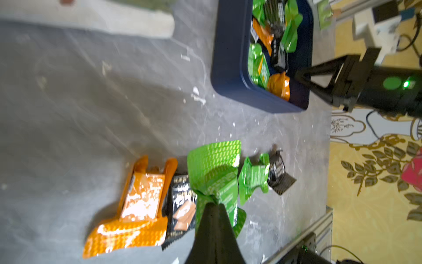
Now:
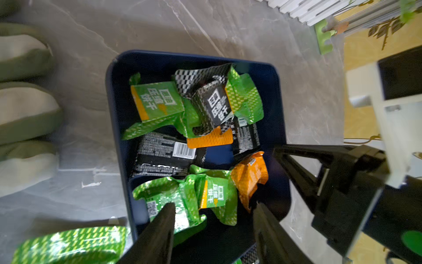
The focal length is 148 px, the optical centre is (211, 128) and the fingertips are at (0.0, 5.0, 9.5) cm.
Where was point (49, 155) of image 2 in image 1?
[172, 19]
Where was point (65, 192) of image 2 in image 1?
[172, 55]
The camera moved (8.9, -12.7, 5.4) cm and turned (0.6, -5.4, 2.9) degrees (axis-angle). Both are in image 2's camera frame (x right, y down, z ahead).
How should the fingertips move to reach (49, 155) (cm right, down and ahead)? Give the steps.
In image 1: (172, 19)
Lens distortion: small
Without the rotation = (172, 19) rotated by (-0.6, 5.4, -2.9) degrees = (182, 25)
Parallax in x = 182 − 49 = 133 px
Pixels from centre = 182 − 211 = -29 px
Depth = (focal length × move right − pixels from centre × move ahead) / parallax = (148 × 8.9 − (-29) × 5.4) / 133 = (1317.2 − (-156.6)) / 133 = 1473.8 / 133 = 11.1 cm
Right of the camera ≈ -12.3 cm
Down from the camera ≈ 2.0 cm
Offset = (right, down, depth) − fingertips = (-12.3, 2.0, 11.1) − (0.0, 5.0, 9.5) = (-12.3, -3.0, 1.6) cm
Would closing now pinch that exact spot? no
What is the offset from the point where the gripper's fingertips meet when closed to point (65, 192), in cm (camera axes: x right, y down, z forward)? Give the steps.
In image 1: (172, 55)
Lens distortion: small
Without the rotation = (172, 55) rotated by (-0.6, 5.4, -2.9) degrees = (183, 60)
Parallax in y = 60 − 192 = -132 px
Pixels from centre = 60 − 128 = -68 px
Depth = (focal length × move down − pixels from centre × move ahead) / parallax = (148 × (-12.7) − (-68) × 5.4) / (-132) = (-1879.6 − (-367.2)) / (-132) = -1512.4 / (-132) = 11.5 cm
Right of the camera ≈ -11.5 cm
Down from the camera ≈ 4.7 cm
Offset = (right, down, depth) − fingertips = (-11.5, 4.7, 11.5) − (0.0, 5.0, 9.5) = (-11.5, -0.3, 2.0) cm
Would closing now pinch that exact spot? no
